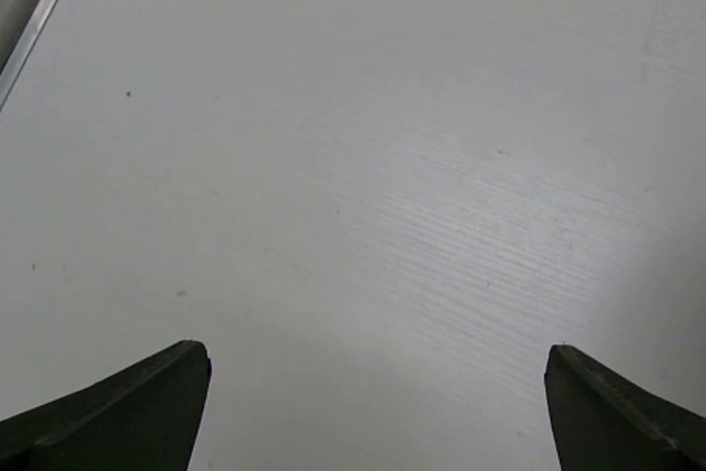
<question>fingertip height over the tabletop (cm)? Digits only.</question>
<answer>22.6</answer>
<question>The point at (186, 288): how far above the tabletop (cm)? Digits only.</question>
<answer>0.0</answer>
